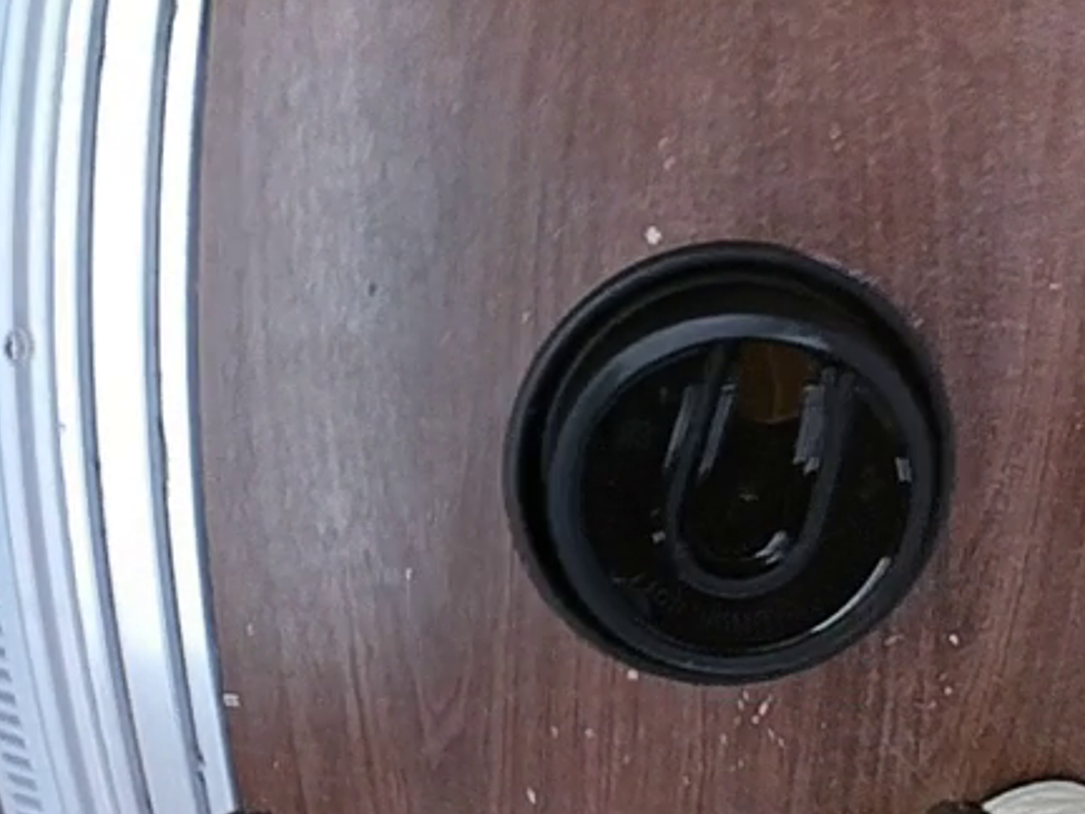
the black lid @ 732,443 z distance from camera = 14.9 cm
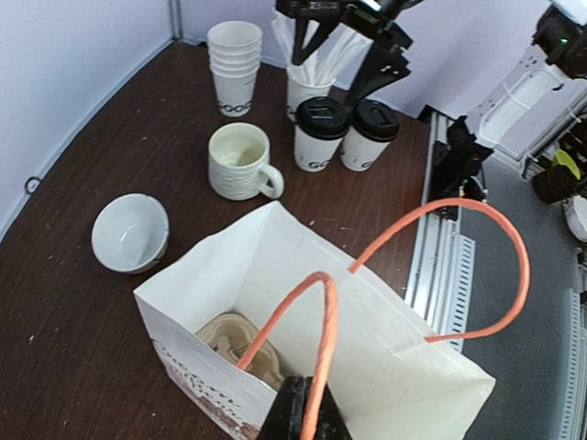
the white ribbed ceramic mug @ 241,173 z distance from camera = 43.6 cm
